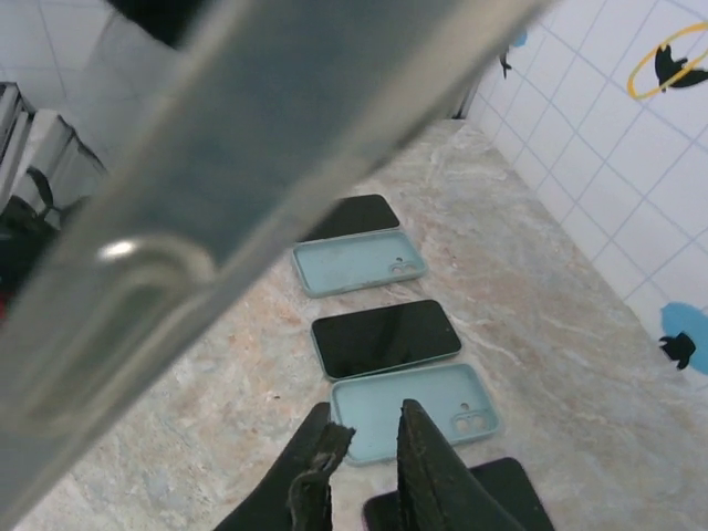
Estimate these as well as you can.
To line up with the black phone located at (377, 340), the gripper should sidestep right.
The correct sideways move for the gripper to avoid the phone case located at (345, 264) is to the right.
